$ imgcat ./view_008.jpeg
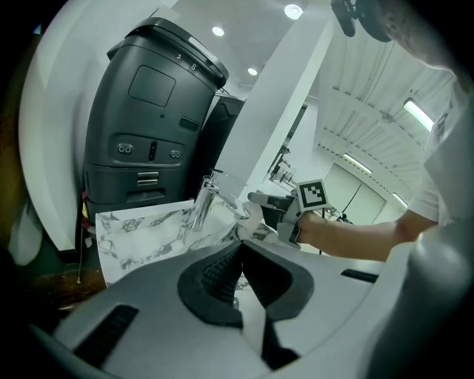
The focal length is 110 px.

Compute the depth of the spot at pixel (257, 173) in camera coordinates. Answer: 59.6 centimetres
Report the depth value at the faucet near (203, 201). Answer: 25.7 centimetres
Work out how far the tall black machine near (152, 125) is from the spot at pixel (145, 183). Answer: 26.1 centimetres
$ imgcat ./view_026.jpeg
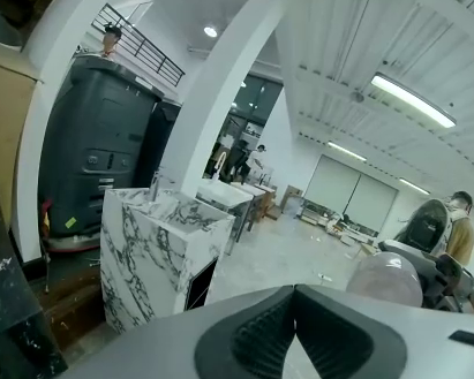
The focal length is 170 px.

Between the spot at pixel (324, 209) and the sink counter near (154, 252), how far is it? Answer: 518.3 centimetres
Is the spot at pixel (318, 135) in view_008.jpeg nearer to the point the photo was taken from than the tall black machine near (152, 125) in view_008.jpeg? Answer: no
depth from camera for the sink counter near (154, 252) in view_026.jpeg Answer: 62.0 centimetres
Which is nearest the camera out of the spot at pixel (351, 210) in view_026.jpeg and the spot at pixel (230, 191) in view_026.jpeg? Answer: the spot at pixel (230, 191) in view_026.jpeg
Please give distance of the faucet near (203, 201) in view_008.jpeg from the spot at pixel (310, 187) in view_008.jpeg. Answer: 24.4 centimetres
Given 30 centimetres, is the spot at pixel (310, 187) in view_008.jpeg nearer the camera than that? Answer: yes
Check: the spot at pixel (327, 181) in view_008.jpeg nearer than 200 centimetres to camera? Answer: no
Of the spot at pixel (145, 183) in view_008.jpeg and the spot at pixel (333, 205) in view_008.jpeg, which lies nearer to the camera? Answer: the spot at pixel (145, 183) in view_008.jpeg
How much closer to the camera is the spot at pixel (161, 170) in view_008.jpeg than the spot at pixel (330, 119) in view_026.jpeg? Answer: 312.5 centimetres
